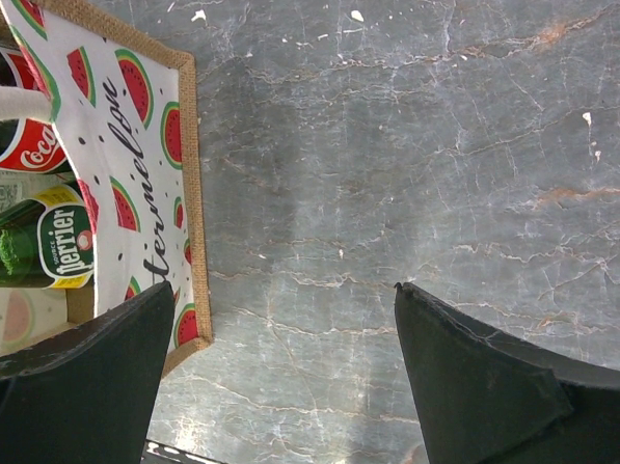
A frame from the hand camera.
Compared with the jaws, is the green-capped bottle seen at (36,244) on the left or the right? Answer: left
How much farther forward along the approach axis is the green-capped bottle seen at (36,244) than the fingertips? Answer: 40mm
